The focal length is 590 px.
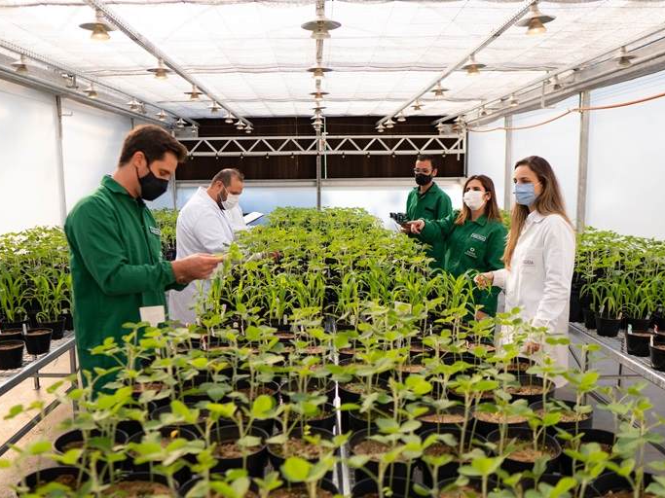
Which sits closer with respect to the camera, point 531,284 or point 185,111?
point 531,284

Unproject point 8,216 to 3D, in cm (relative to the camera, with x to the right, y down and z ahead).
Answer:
(-371, -37, 675)

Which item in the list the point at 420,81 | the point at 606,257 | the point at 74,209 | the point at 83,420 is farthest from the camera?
the point at 420,81

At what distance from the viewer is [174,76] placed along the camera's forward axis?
24.2ft

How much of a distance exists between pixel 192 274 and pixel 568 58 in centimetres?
540

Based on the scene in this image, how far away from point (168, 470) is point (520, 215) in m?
2.57

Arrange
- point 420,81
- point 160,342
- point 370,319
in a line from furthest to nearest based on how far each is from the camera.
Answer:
1. point 420,81
2. point 370,319
3. point 160,342

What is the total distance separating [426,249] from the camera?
521 cm

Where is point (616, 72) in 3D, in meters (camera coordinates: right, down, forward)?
(2.77, -1.72, 5.75)

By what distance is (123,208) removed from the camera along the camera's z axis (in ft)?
8.15

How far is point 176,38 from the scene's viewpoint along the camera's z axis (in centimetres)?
522

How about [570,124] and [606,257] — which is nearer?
[606,257]

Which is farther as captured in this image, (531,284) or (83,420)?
(531,284)

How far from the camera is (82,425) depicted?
1299 millimetres

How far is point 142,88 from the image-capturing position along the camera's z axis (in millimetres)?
8466

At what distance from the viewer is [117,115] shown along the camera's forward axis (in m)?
10.7

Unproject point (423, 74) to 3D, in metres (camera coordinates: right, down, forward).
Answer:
(1.12, -2.16, 7.32)

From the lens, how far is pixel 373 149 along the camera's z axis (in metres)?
13.3

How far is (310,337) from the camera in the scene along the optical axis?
2.74m

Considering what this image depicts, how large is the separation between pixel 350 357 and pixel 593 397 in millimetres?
2511

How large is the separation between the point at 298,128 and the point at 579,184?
24.1ft

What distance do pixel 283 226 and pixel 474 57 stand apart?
9.55 feet

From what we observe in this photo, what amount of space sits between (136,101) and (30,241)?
4.38 metres
